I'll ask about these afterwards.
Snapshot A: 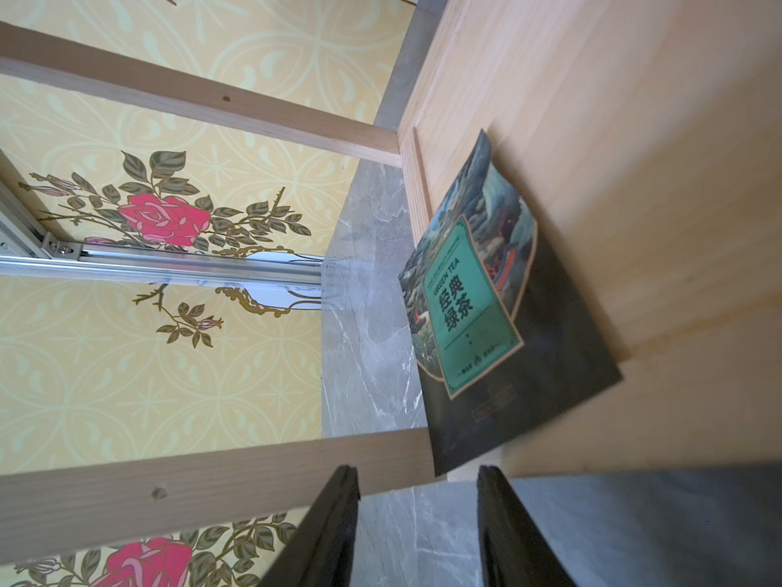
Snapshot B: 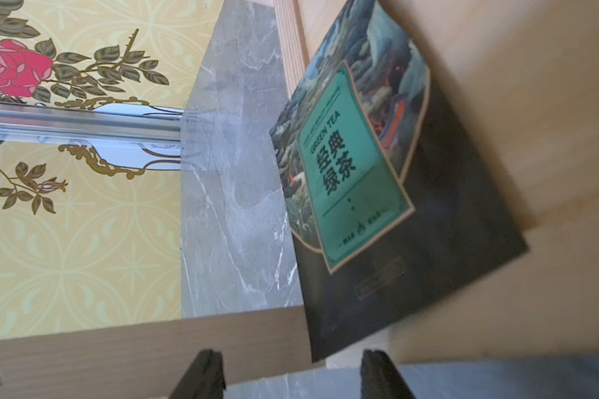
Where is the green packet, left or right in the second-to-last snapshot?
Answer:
right
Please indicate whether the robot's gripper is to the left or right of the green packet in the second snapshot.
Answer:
left
